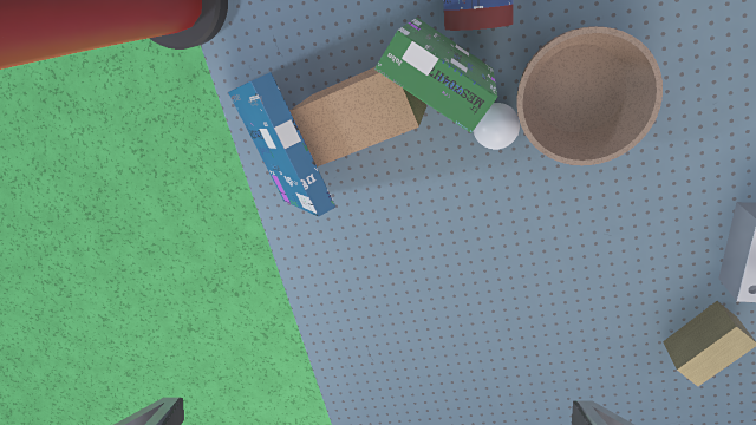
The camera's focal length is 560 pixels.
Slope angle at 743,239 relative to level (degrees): 90°
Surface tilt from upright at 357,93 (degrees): 90°
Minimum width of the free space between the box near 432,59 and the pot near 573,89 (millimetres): 21 mm
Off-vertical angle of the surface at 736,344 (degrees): 90°
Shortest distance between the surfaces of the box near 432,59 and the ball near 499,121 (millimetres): 10 mm
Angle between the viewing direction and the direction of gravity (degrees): 24°
